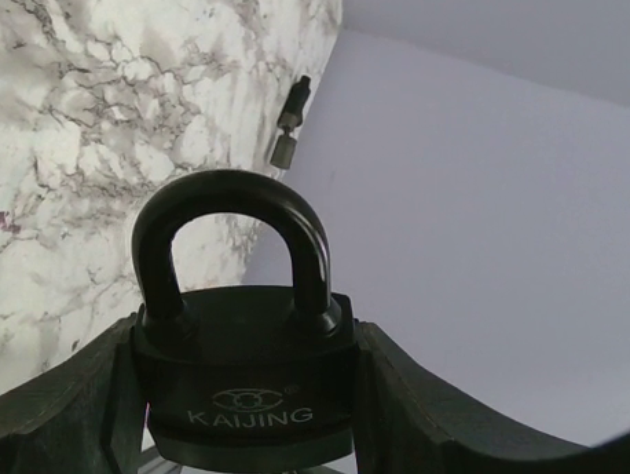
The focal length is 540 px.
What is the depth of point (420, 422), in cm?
7.8
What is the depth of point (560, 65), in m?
0.79
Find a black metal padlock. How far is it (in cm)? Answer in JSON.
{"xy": [246, 367], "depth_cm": 11.7}
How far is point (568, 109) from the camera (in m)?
0.85
